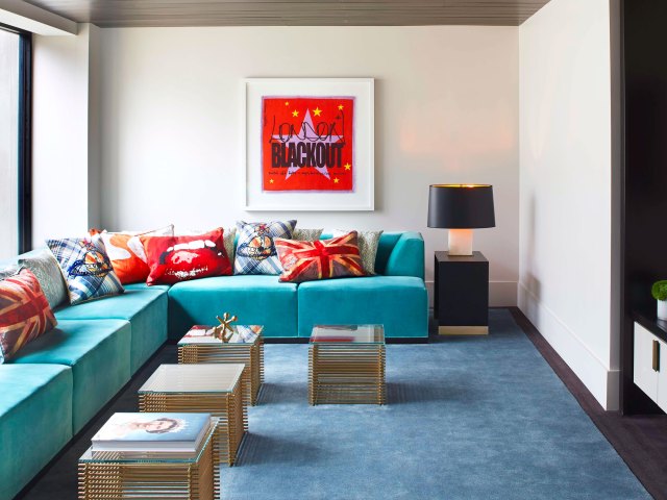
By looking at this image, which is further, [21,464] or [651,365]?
[651,365]

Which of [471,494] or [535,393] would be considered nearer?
[471,494]

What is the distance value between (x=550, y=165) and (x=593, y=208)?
1224mm

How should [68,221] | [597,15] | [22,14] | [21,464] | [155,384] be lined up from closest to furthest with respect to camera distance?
[21,464], [155,384], [597,15], [22,14], [68,221]

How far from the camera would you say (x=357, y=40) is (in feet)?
21.0

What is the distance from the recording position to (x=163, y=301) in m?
5.27

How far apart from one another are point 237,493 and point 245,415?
0.73 m

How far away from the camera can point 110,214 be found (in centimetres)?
652

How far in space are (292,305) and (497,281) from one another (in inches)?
82.2

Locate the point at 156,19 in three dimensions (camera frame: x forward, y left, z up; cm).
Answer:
(607, 140, 183)

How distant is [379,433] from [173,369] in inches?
39.5

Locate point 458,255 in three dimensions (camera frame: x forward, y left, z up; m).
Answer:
(5.88, -0.96, -0.04)

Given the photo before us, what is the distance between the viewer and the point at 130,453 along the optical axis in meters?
2.49

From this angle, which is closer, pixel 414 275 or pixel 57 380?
pixel 57 380

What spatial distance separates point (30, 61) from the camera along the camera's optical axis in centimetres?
606

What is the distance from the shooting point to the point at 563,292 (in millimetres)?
4918

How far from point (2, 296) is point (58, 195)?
9.49ft

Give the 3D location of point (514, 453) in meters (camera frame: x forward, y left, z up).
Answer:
(3.32, -0.79, -0.88)

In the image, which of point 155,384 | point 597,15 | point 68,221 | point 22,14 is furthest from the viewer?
point 68,221

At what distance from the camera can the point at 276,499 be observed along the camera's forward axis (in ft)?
9.41

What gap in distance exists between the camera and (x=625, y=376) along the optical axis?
3754 millimetres

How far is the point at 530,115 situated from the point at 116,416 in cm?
433

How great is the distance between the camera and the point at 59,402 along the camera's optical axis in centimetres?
315
